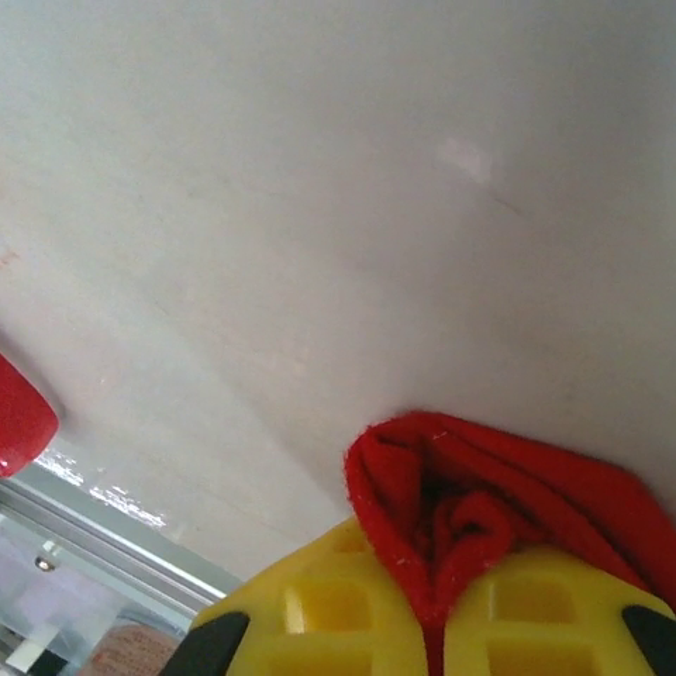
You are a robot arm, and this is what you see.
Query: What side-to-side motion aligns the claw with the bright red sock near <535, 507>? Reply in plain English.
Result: To be in line with the bright red sock near <535, 507>, the fingertips should slide 14 millimeters right.
